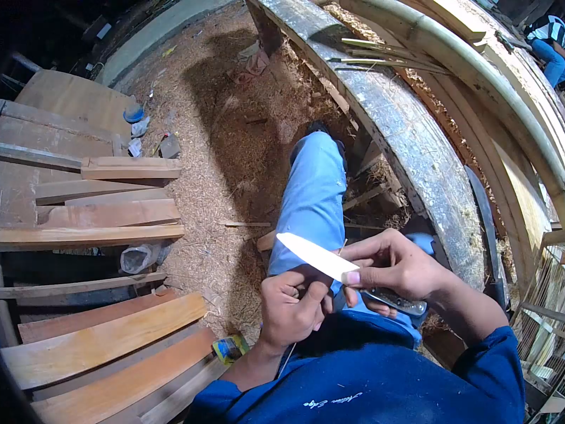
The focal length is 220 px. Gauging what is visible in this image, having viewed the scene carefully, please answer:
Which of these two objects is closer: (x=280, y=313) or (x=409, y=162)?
(x=280, y=313)

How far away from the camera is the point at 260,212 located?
93.6 cm

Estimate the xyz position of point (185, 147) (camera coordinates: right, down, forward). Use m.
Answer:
(-0.542, -0.352, 1.083)

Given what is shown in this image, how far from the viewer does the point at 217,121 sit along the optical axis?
43.16 inches

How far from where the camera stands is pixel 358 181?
31.15 inches

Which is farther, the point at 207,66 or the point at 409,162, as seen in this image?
the point at 207,66

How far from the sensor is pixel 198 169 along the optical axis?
104.4 centimetres

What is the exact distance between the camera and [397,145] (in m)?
0.339

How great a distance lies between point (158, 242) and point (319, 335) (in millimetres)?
880

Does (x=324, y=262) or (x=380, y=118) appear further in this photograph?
(x=380, y=118)

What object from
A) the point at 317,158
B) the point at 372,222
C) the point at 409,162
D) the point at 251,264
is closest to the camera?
the point at 409,162

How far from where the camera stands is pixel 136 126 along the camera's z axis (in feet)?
4.090

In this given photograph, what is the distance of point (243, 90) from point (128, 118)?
3.743 feet

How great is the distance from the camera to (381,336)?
0.351 meters

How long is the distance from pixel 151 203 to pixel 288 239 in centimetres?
90.4

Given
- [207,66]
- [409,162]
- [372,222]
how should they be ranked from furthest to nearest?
1. [207,66]
2. [372,222]
3. [409,162]

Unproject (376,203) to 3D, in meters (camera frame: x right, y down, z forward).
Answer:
(0.362, -0.034, 0.786)

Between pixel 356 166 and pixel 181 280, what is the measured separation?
0.962m

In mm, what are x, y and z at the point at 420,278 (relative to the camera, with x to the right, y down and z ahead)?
(138, 68, 181)

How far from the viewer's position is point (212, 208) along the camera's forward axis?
983 millimetres

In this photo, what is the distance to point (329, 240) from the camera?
42.1 centimetres

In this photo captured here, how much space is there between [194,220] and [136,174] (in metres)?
0.420

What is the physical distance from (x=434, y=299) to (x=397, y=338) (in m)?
0.224
